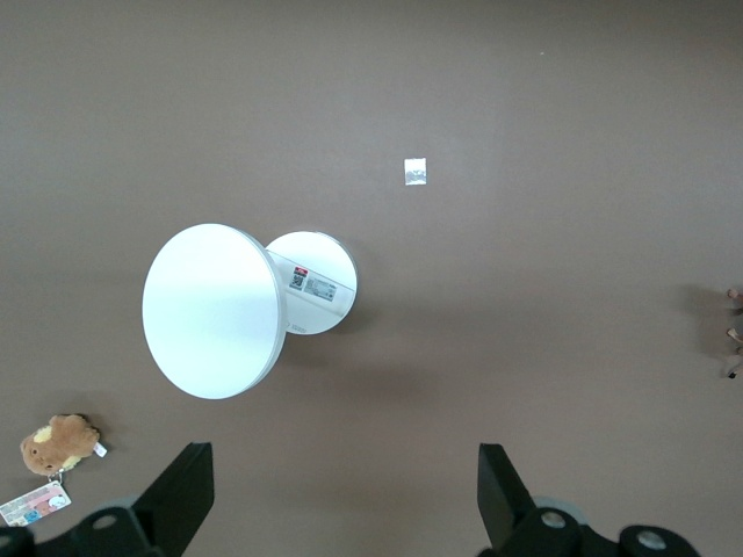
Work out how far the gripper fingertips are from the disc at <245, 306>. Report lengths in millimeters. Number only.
151

